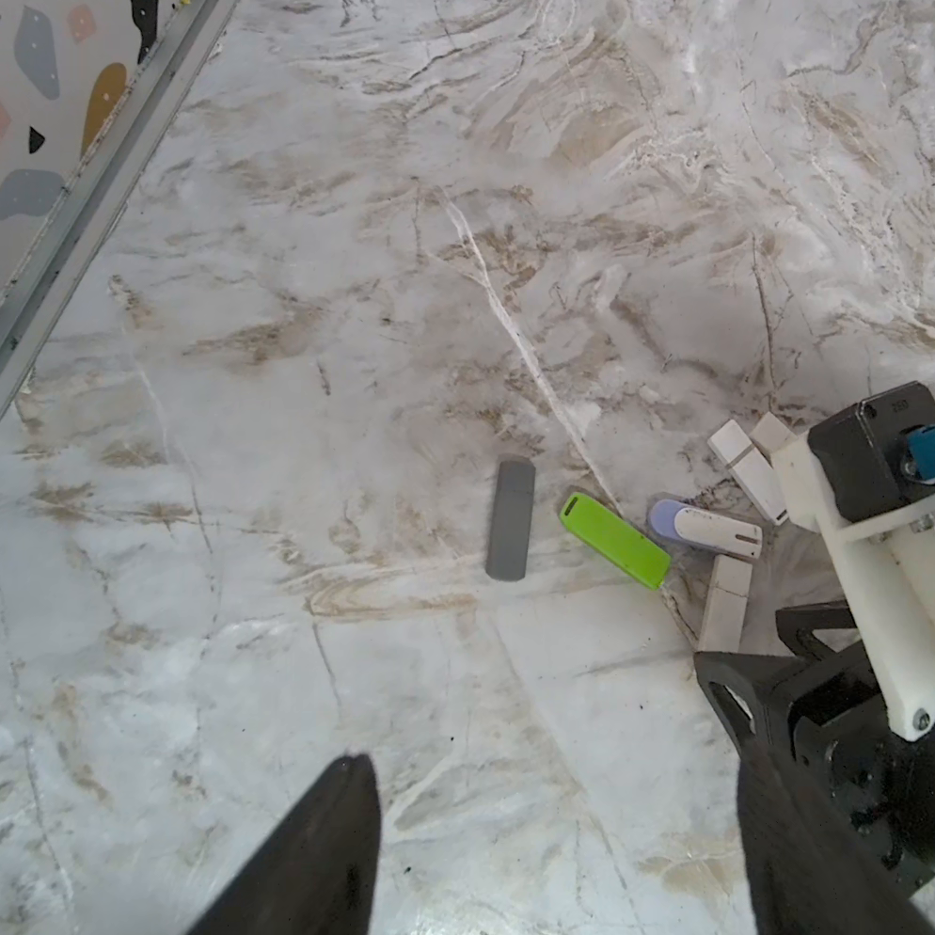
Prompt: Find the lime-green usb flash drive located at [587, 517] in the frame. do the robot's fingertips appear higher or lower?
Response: The robot's fingertips are lower in the frame.

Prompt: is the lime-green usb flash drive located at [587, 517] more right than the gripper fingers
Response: Yes

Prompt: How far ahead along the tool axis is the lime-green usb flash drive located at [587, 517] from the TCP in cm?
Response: The lime-green usb flash drive located at [587, 517] is 19.2 cm ahead.

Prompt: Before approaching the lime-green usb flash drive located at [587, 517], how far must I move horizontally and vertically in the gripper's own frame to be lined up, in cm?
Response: The sideways and vertical offset from the gripper's axis to the lime-green usb flash drive located at [587, 517] is 1.2 cm to the right and 8.8 cm down.

